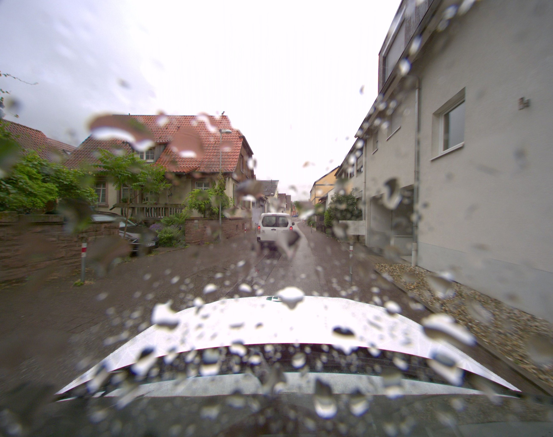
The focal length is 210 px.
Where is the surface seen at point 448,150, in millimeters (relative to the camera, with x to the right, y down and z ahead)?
(4167, -1645, 5132)

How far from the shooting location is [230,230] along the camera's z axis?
13830mm

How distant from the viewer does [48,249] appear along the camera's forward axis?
15.9 feet

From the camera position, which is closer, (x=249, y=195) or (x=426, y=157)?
(x=426, y=157)

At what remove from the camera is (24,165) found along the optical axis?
255 inches

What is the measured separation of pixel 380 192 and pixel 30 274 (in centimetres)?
1179

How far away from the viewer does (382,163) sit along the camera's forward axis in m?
9.71

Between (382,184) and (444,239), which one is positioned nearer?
(444,239)

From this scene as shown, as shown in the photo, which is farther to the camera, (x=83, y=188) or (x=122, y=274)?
(x=83, y=188)

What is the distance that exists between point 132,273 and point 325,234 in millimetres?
14945

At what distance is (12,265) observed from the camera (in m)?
4.34

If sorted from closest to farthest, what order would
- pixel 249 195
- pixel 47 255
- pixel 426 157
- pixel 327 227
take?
pixel 47 255 < pixel 426 157 < pixel 327 227 < pixel 249 195

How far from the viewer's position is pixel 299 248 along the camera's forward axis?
408 inches

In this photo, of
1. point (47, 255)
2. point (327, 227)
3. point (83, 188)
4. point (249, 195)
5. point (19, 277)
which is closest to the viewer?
point (19, 277)

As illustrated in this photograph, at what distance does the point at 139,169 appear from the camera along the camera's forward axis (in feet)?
23.5

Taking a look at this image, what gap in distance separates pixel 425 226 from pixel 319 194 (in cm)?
4140

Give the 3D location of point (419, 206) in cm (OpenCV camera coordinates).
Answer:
(428, -34, 635)

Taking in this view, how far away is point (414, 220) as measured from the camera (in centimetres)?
637

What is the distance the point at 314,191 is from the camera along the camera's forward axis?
49.9m

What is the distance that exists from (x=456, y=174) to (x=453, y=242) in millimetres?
1552

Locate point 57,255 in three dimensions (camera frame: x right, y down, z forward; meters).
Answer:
(-5.39, 0.92, 5.01)

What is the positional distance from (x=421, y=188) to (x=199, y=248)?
906cm

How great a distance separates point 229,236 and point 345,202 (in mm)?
7662
